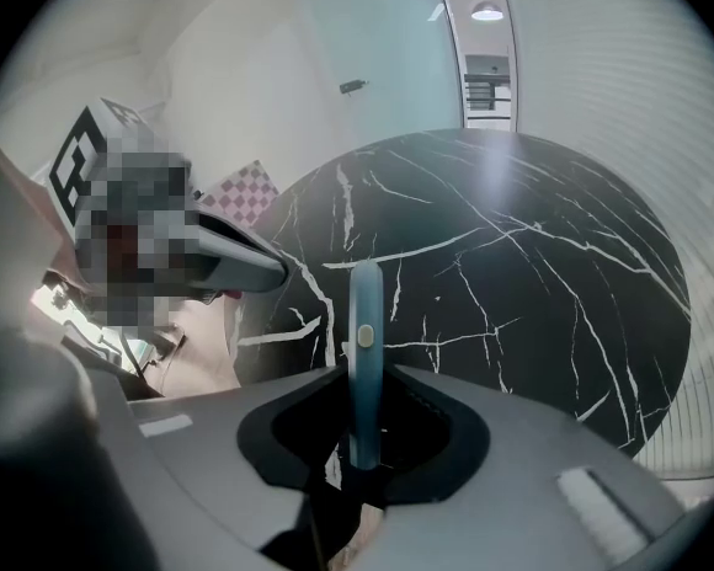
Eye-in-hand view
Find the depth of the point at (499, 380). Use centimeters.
9.2 cm
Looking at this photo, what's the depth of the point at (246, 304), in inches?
8.6 in
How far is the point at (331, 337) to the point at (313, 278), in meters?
0.077 m
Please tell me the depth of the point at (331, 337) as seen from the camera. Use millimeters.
153 mm
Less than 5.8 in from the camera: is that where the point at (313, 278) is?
Nope
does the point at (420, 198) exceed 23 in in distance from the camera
Nope
